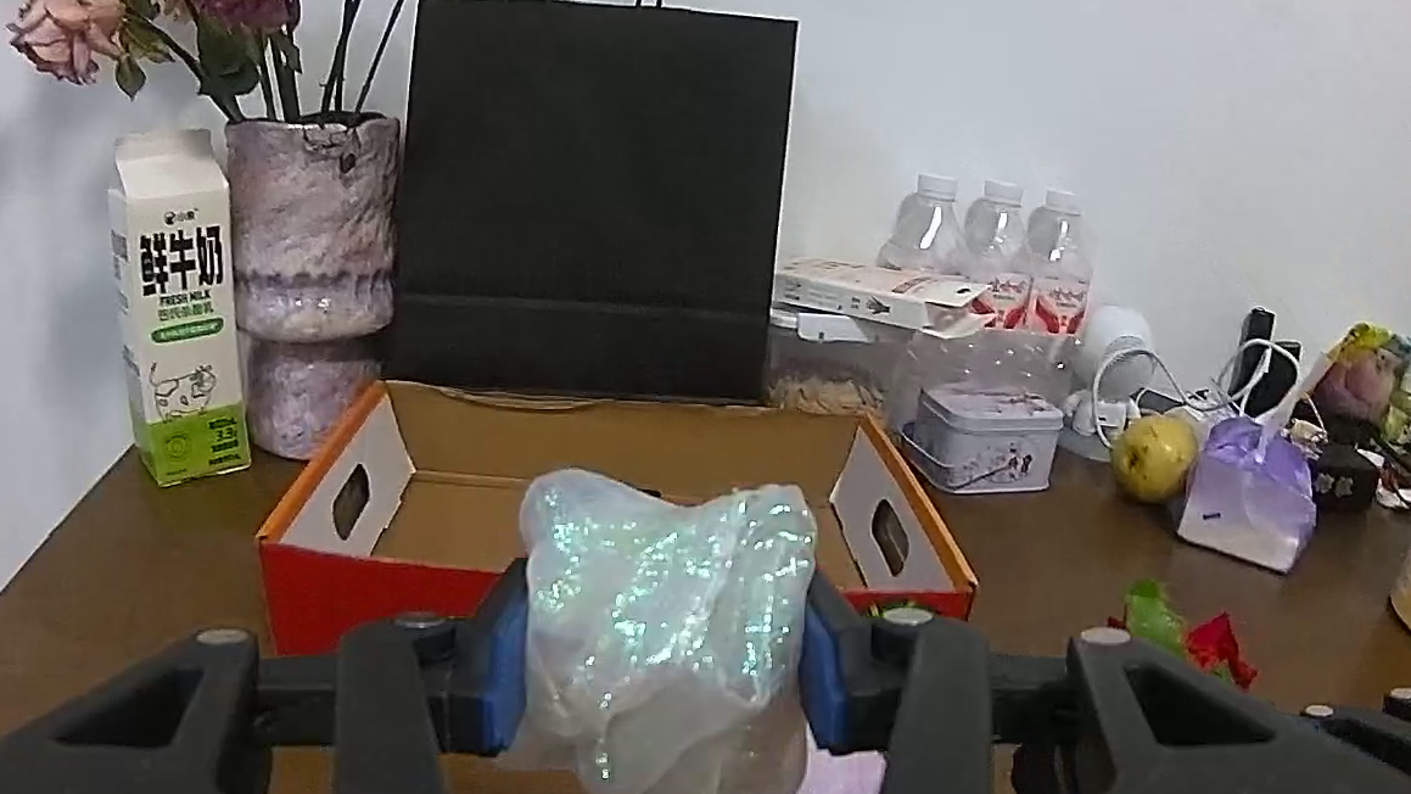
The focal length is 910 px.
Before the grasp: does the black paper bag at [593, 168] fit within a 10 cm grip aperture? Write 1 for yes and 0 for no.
0
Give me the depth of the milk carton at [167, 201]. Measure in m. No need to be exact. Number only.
0.50
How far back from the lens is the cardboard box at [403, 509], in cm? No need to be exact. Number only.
56
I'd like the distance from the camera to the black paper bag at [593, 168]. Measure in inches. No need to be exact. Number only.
23
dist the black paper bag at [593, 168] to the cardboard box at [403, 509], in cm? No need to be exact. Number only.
25
